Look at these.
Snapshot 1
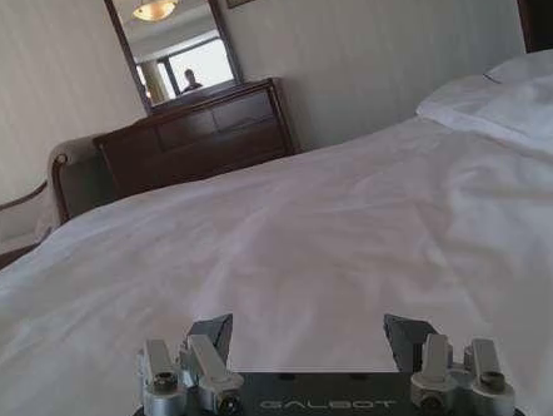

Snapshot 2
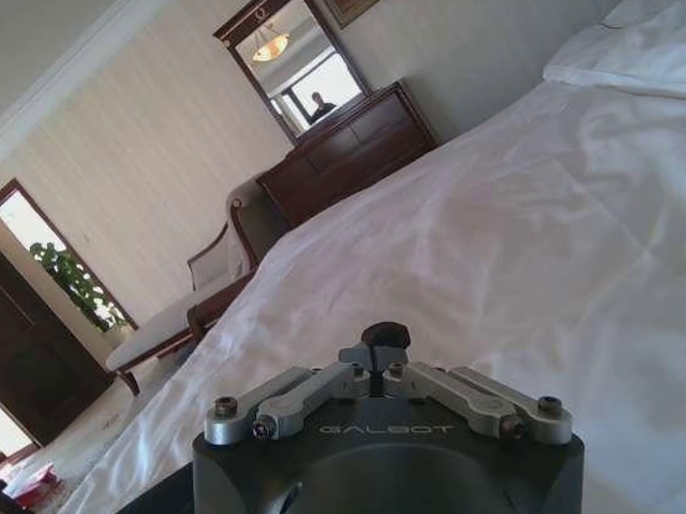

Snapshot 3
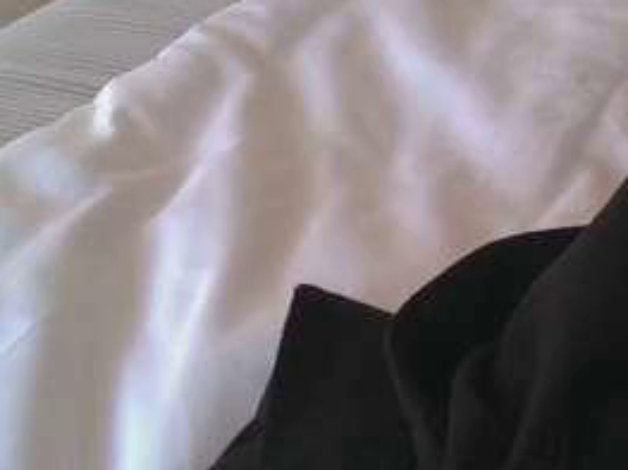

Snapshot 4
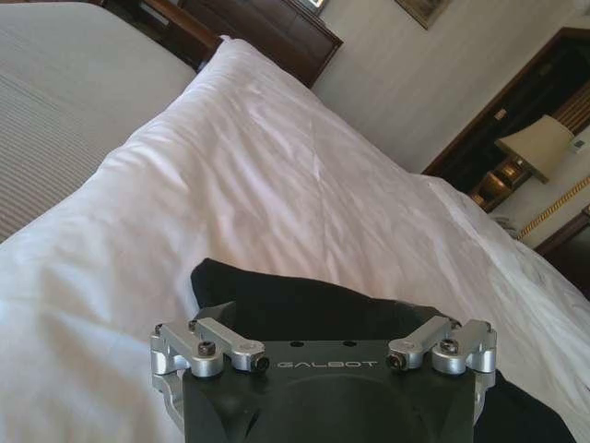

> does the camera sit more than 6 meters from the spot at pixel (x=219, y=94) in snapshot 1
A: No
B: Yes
A
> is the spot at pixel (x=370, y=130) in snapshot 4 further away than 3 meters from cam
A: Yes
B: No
A
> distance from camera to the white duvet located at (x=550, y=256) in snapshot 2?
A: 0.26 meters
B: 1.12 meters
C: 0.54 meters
C
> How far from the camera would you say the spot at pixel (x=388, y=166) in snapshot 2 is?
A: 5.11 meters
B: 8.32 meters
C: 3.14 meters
C
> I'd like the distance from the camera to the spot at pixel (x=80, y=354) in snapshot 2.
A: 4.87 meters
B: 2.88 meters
A
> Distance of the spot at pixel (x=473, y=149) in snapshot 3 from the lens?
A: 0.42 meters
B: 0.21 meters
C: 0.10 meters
A
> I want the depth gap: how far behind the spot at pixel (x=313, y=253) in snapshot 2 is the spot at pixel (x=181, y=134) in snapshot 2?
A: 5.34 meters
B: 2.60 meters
B
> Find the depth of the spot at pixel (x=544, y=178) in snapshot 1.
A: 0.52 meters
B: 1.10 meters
A
